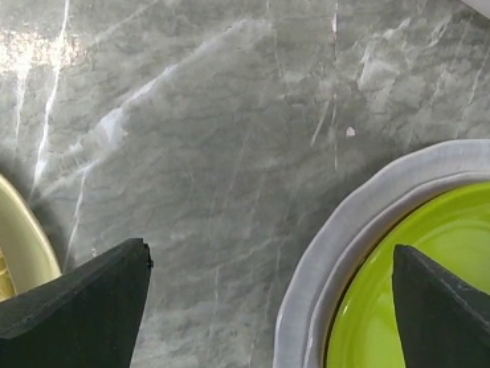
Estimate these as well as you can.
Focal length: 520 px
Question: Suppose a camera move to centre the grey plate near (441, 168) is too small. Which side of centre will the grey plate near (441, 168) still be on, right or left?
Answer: right

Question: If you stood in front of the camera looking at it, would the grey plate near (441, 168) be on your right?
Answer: no

